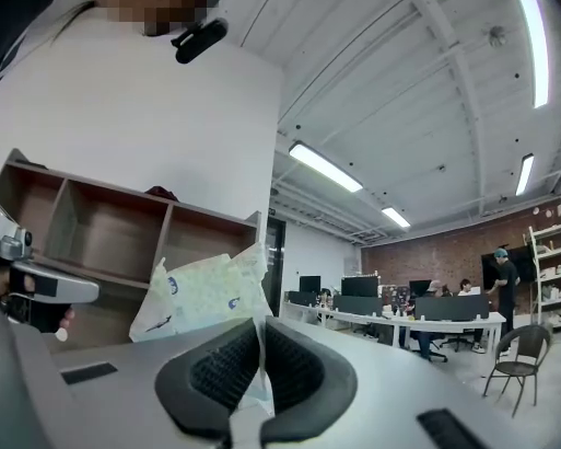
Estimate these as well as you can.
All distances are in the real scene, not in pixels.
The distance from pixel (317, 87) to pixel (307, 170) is 1.51 m.
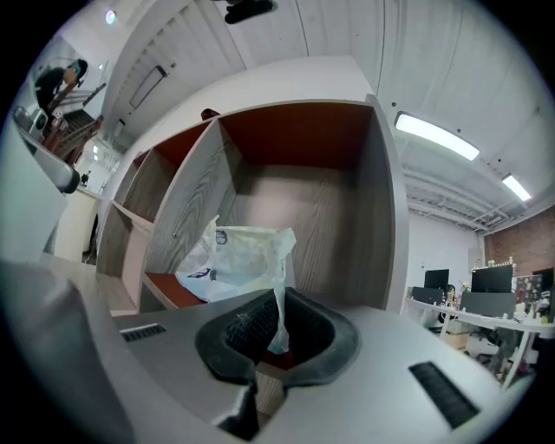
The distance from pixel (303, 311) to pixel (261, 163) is 0.31 m.
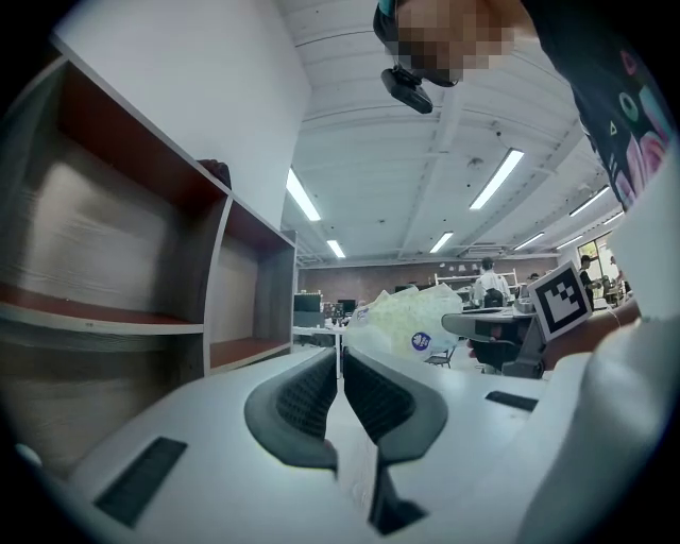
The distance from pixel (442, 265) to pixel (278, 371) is 6.32 m.
